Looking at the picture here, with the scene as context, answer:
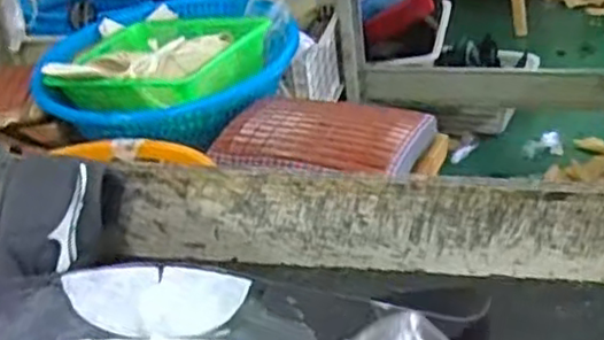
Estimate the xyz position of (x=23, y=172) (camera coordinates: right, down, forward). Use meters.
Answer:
(-0.212, 0.002, 0.585)

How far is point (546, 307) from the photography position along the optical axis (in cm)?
58.1

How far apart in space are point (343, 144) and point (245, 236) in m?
0.50

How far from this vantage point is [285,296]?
53.9 cm

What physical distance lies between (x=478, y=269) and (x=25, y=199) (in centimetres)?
36.4

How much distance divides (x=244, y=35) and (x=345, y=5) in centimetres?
48.1

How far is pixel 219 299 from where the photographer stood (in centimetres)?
56.4

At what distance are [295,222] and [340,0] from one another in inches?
50.74

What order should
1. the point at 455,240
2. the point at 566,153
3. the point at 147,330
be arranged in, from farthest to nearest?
the point at 566,153 → the point at 455,240 → the point at 147,330

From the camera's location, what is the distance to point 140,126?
1344 mm

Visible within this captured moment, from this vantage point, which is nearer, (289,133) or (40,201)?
(40,201)

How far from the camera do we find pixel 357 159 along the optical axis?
3.649ft

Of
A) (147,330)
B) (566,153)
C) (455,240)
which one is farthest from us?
(566,153)

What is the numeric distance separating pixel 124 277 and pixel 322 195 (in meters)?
0.17

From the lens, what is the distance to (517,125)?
204.3cm

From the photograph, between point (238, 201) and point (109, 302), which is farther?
point (238, 201)

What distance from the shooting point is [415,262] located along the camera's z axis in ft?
2.10

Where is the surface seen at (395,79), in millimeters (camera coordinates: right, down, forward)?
(248, -238, 1988)

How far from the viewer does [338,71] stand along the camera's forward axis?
1.90 m

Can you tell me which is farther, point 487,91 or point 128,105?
point 487,91

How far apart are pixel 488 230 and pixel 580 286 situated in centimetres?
8.8

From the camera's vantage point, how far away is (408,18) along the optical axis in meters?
2.07

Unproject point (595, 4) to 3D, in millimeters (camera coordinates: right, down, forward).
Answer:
(1031, -583, 2612)
